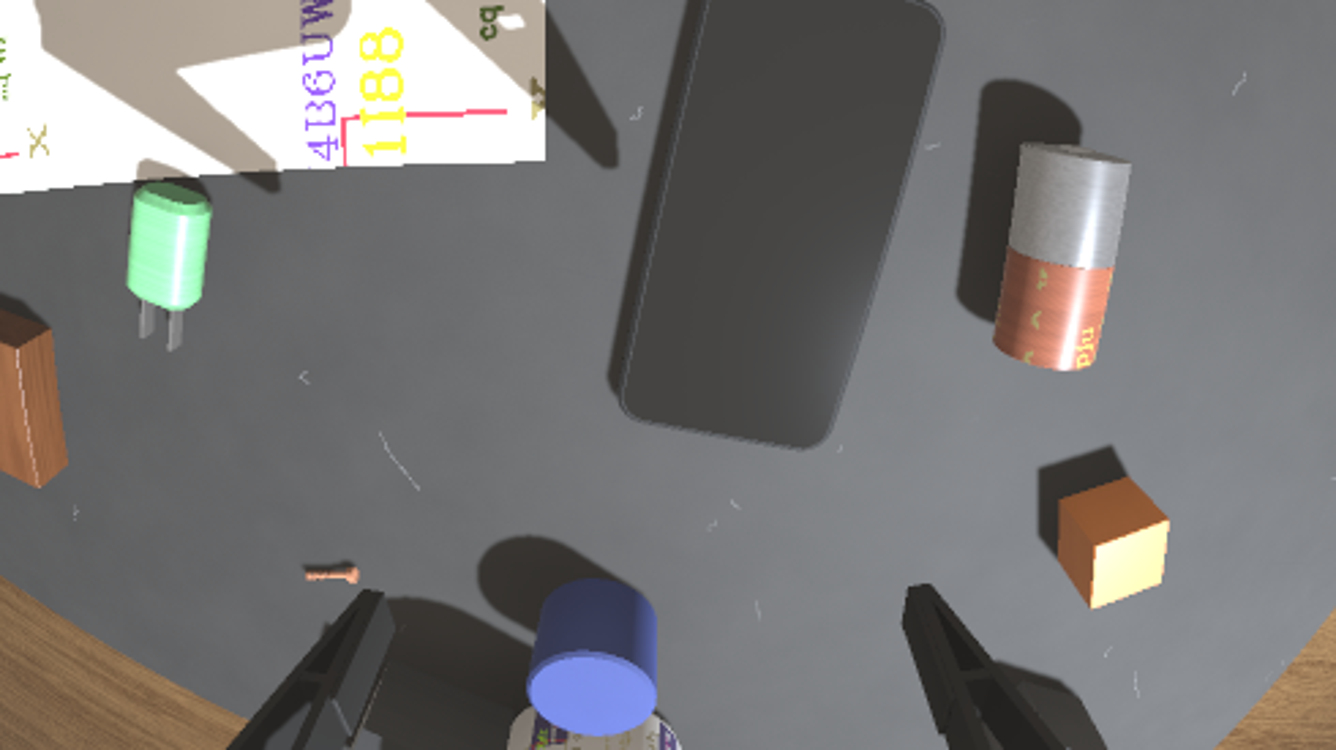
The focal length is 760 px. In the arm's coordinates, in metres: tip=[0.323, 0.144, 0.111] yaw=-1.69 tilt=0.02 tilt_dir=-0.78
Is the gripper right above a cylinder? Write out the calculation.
Cylinder: at (595, 658)
Going straight down, the gripper lands at: (653, 375)
Error right in the image: about -0.022 m
Error up in the image: about -0.083 m
Image right, in the arm's axes = (cos(yaw), sin(yaw)) = (cos(-1.69), sin(-1.69)) = (-0.119, -0.993)
Image up, in the arm's axes = (-sin(yaw), cos(yaw)) = (0.993, -0.119)
Move = error right * image right + error up * image up = -0.022 * (-0.119, -0.993) + (-0.083) * (0.993, -0.119) = (-0.080, 0.032) m
Target = tip + move = (0.323, 0.144) + (-0.080, 0.032) = (0.243, 0.176) m
Distance to move = sqrt((-0.080)^2 + 0.032^2) = 0.086 m
Lined up (within 0.02 m)? 0.086 >= 0.02, so no
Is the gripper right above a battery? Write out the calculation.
Battery: at (1061, 255)
Going straight down, the gripper lands at: (653, 375)
Error right in the image: about 0.113 m
Error up in the image: about 0.042 m
Image right, in the arm's axes = (cos(yaw), sin(yaw)) = (cos(-1.69), sin(-1.69)) = (-0.119, -0.993)
Image up, in the arm's axes = (-sin(yaw), cos(yaw)) = (0.993, -0.119)
Move = error right * image right + error up * image up = 0.113 * (-0.119, -0.993) + 0.042 * (0.993, -0.119) = (0.028, -0.117) m
Target = tip + move = (0.323, 0.144) + (0.028, -0.117) = (0.351, 0.027) m
Distance to move = sqrt(0.028^2 + (-0.117)^2) = 0.120 m
Lined up (within 0.02 m)? 0.120 >= 0.02, so no
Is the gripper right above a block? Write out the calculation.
Block: at (1111, 541)
Going straight down, the gripper lands at: (653, 375)
Error right in the image: about 0.152 m
Error up in the image: about -0.059 m
Image right, in the arm's axes = (cos(yaw), sin(yaw)) = (cos(-1.69), sin(-1.69)) = (-0.119, -0.993)
Image up, in the arm's axes = (-sin(yaw), cos(yaw)) = (0.993, -0.119)
Move = error right * image right + error up * image up = 0.152 * (-0.119, -0.993) + (-0.059) * (0.993, -0.119) = (-0.077, -0.144) m
Target = tip + move = (0.323, 0.144) + (-0.077, -0.144) = (0.246, 0.000) m
Distance to move = sqrt((-0.077)^2 + (-0.144)^2) = 0.163 m
Lined up (within 0.02 m)? 0.163 >= 0.02, so no
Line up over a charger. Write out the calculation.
Charger: at (167, 252)
Going straight down, the gripper lands at: (653, 375)
Error right in the image: about -0.150 m
Error up in the image: about 0.049 m
Image right, in the arm's axes = (cos(yaw), sin(yaw)) = (cos(-1.69), sin(-1.69)) = (-0.119, -0.993)
Image up, in the arm's axes = (-sin(yaw), cos(yaw)) = (0.993, -0.119)
Move = error right * image right + error up * image up = -0.150 * (-0.119, -0.993) + 0.049 * (0.993, -0.119) = (0.067, 0.143) m
Target = tip + move = (0.323, 0.144) + (0.067, 0.143) = (0.390, 0.287) m
Distance to move = sqrt(0.067^2 + 0.143^2) = 0.158 m
Lined up to begin with (within 0.02 m)? 0.158 >= 0.02, so no
